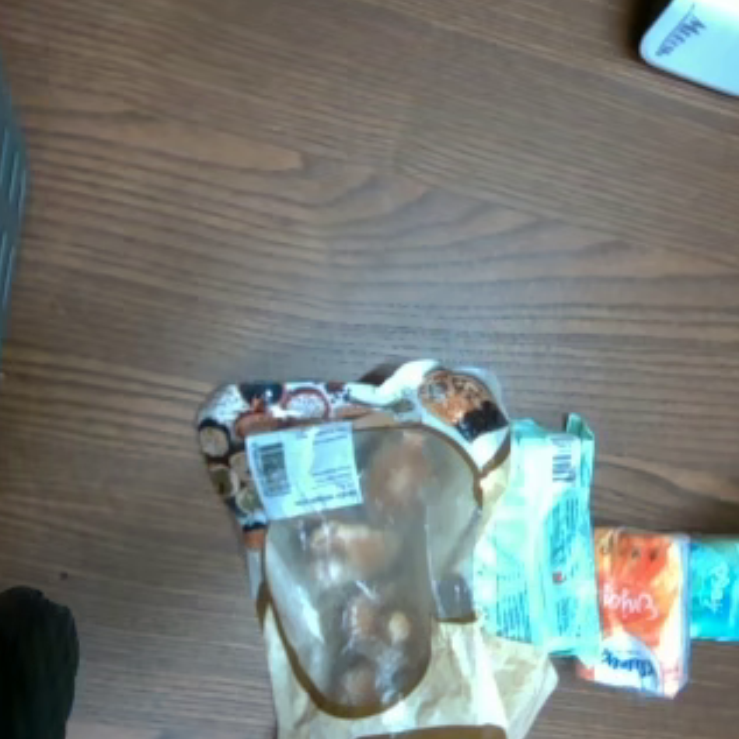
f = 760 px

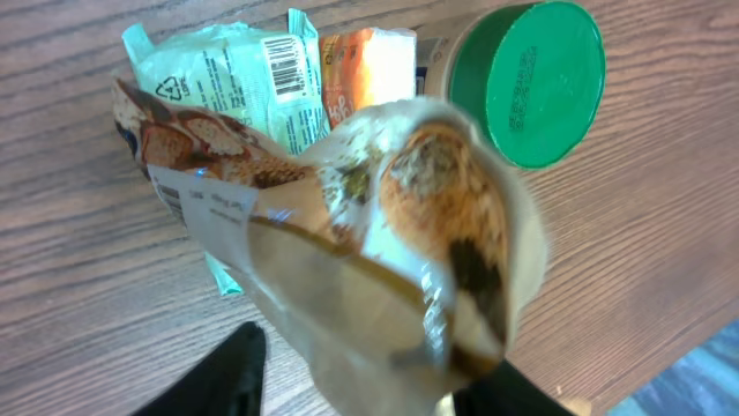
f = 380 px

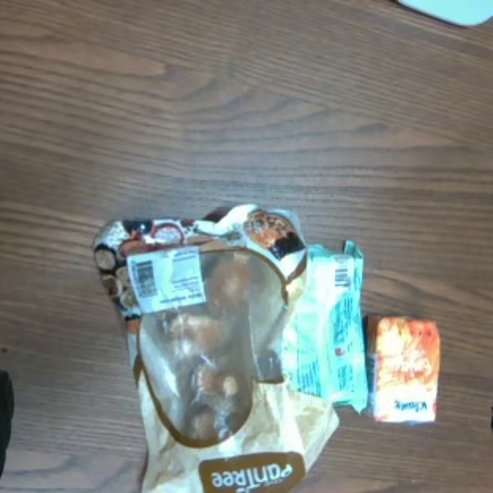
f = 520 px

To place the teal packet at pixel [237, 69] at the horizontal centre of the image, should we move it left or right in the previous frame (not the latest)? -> Right
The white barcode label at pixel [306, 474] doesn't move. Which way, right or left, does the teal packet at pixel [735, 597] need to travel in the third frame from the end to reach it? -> Left
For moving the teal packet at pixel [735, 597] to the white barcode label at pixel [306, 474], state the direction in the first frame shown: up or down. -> Up
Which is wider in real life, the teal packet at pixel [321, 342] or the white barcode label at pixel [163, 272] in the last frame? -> The teal packet
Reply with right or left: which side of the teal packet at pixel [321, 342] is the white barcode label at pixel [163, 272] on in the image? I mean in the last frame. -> Left
